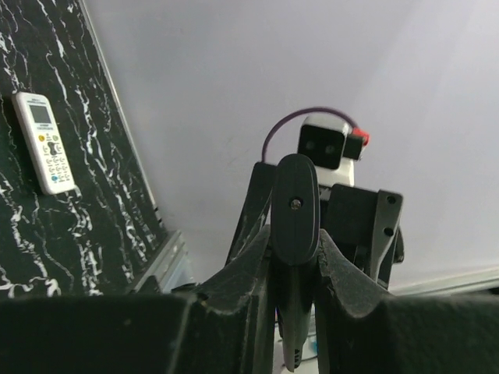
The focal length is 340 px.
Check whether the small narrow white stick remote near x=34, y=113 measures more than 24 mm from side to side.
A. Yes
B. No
A
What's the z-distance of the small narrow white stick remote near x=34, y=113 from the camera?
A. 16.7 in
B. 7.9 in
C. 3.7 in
A
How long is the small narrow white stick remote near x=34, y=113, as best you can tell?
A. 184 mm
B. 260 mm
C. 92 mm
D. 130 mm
D
